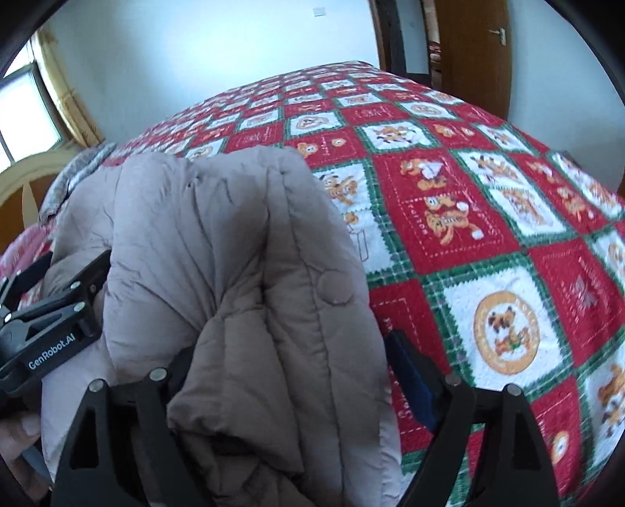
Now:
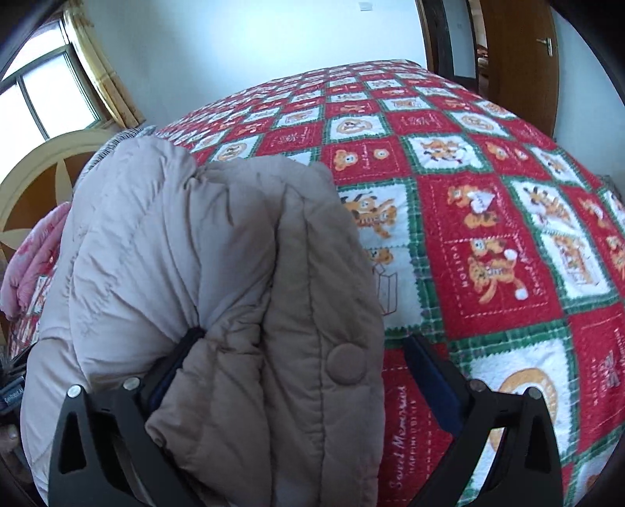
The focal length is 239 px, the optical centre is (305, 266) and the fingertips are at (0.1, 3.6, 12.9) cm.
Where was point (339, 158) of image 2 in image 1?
[301, 149]
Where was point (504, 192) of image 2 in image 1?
[452, 161]
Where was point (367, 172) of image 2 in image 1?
[327, 157]
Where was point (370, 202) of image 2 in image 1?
[332, 180]
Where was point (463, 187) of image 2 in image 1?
[414, 160]
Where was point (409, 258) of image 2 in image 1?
[372, 217]
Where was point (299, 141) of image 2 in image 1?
[262, 139]
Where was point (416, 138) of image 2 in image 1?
[369, 126]
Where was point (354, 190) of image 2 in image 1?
[317, 172]
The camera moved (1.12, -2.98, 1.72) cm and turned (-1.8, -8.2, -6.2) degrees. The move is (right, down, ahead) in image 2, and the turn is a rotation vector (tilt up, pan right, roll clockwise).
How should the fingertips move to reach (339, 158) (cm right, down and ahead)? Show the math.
Match in image 1: (301, 149)
Lens distortion: too large to triangulate
Depth by eye ≈ 24.3 cm
Right of the camera ≈ 3.7 cm
Down from the camera ≈ -11.9 cm
From the fingertips = (right, down, depth) - fingertips = (3.7, -11.9, 24.3) - (0.1, 3.6, 12.9) = (3.6, -15.5, 11.4) cm
Between the fingers? no
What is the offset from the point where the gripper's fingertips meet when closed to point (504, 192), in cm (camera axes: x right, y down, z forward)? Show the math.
Match in image 1: (452, 161)
Lens distortion: too large to triangulate
Depth by eye ≈ 15.1 cm
Right of the camera ≈ 17.8 cm
Down from the camera ≈ -6.6 cm
From the fingertips = (right, down, depth) - fingertips = (17.8, -6.6, 15.1) - (0.1, 3.6, 12.9) = (17.7, -10.2, 2.2) cm
Between the fingers? no
